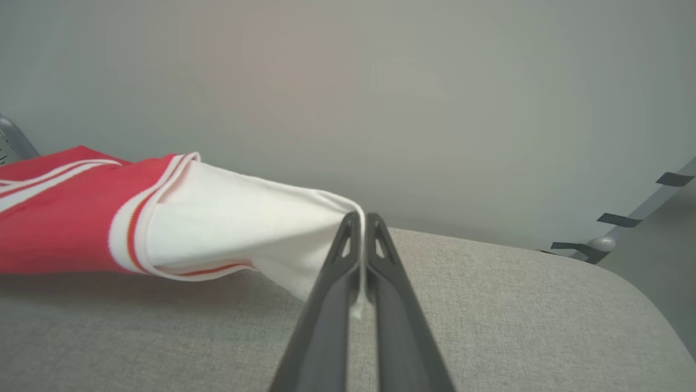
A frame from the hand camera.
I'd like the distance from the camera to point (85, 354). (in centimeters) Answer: Looks like 16.9 cm.
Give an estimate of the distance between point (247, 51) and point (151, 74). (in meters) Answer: About 0.154 m apart.
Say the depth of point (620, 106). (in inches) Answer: Its depth is about 12.0 in.
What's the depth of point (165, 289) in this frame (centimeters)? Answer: I'd estimate 20.7 cm.
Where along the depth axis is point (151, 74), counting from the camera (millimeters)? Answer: Close to 380 mm.
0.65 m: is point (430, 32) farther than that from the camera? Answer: No.
